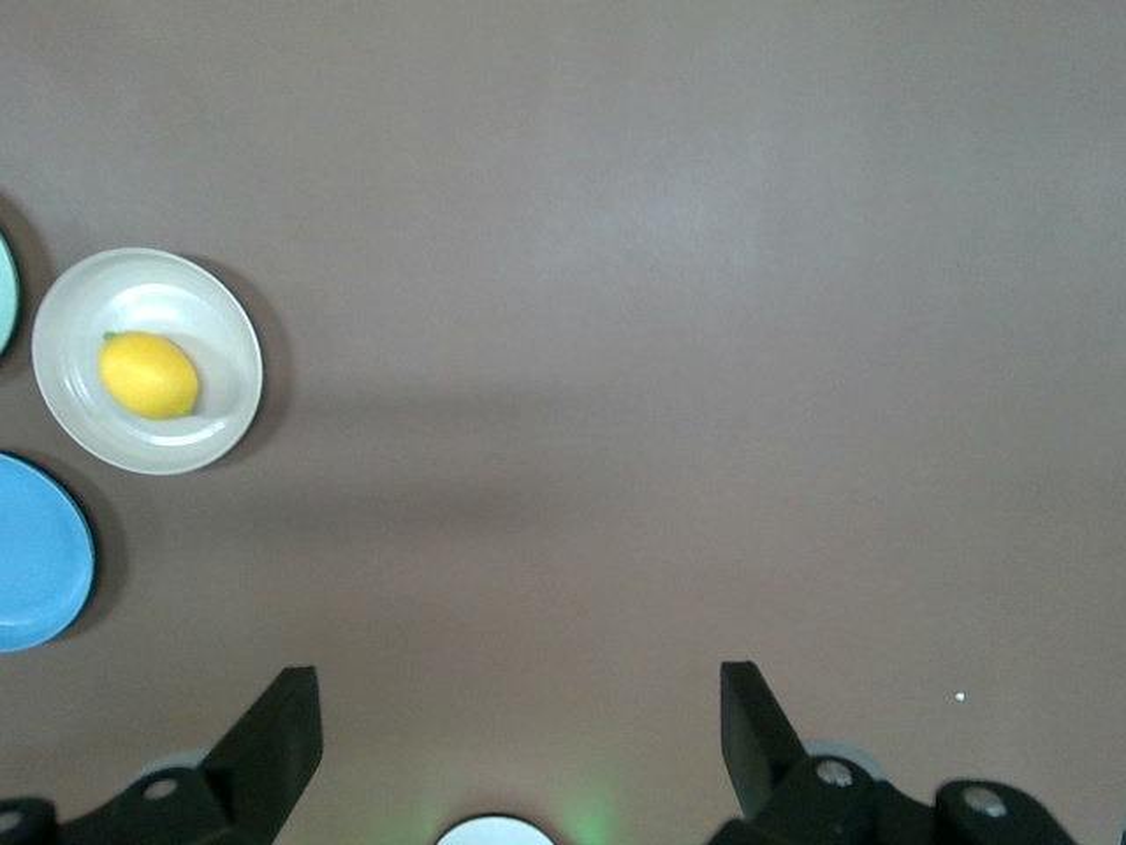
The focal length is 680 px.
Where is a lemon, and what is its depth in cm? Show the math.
Location: (146, 370)
Edge pixels: (148, 333), (148, 418)
Size in the image = 418 - 333 = 85 px
True size ≈ 7.1 cm
Depth = focal length · true size / size in the image = 680 · 7.1 / 85 = 56.8 cm
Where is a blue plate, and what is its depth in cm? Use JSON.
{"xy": [44, 532], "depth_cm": 64.0}
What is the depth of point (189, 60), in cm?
57.5
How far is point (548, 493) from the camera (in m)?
0.649
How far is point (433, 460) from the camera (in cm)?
64.2
